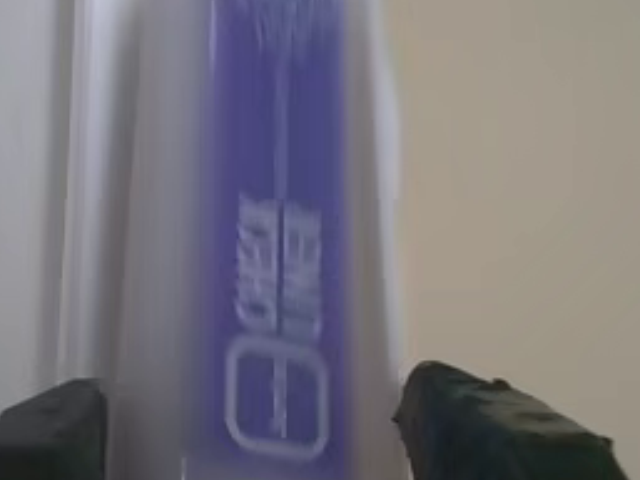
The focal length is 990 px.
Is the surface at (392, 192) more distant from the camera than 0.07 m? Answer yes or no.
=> Yes
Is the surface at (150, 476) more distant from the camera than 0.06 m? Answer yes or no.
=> Yes
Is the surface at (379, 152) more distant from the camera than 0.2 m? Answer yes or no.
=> No
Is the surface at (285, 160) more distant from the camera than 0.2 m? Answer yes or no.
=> No
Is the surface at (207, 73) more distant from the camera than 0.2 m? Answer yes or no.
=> No
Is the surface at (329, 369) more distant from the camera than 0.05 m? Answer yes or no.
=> Yes
